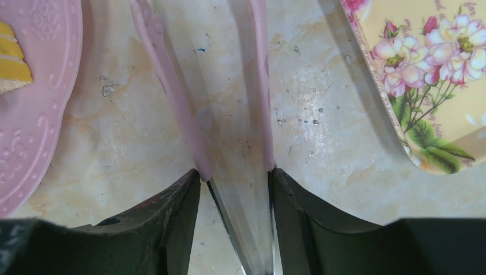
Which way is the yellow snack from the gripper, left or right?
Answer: Left.
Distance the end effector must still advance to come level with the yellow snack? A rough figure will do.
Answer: 24 millimeters.
